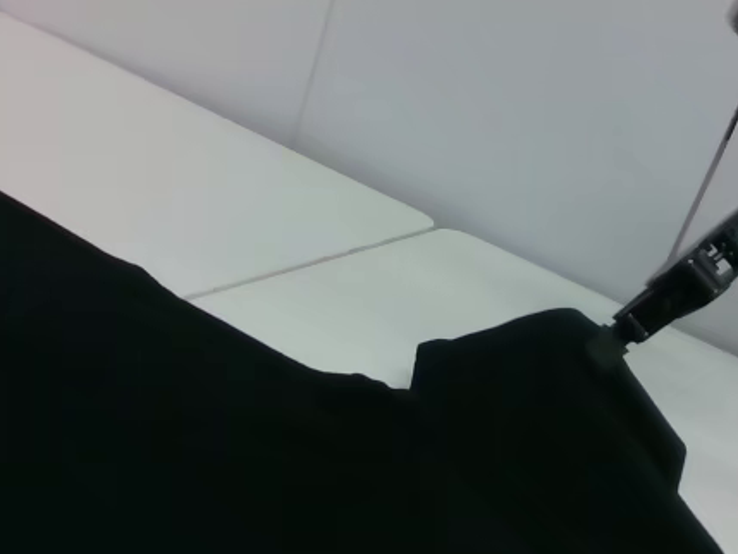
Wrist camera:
Is the surface at (145, 520) more in the foreground than the white wall located at (532, 66)?
A: No
B: Yes
Answer: B
I'd like the distance from the camera to the surface at (339, 269).
A: 35.6 centimeters
B: 73.3 centimeters
C: 151.0 centimeters
D: 311.2 centimeters
Answer: B
Which has more distance from the camera: the surface at (21, 54) or the surface at (136, 406)?
A: the surface at (136, 406)
B: the surface at (21, 54)
Answer: B
Give the depth of the surface at (535, 527) relative to the camera.
A: 100.2 centimeters
B: 47.4 centimeters
C: 22.4 centimeters
Answer: B
what is distance of the surface at (336, 210) to the camera
A: 85.4 centimeters
B: 357.2 centimeters
C: 174.7 centimeters
D: 41.8 centimeters
Answer: A
Between the white wall located at (532, 66) and the surface at (535, 527), how far is it?
A: 29.1 centimeters
B: 49.5 centimeters
Answer: B
